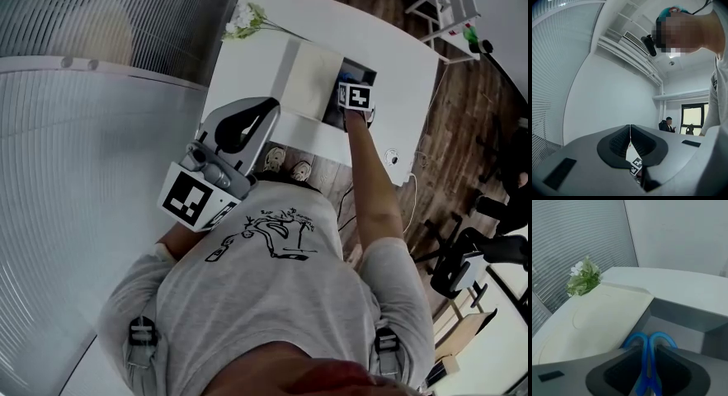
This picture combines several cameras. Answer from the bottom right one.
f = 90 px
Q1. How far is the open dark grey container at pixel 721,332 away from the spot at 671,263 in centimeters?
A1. 114 cm

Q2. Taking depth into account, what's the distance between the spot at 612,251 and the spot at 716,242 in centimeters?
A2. 110 cm

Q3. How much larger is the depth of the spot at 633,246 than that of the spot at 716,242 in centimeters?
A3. 55 cm

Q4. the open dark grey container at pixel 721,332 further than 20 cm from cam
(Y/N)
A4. N

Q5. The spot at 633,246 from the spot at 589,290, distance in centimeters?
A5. 103 cm

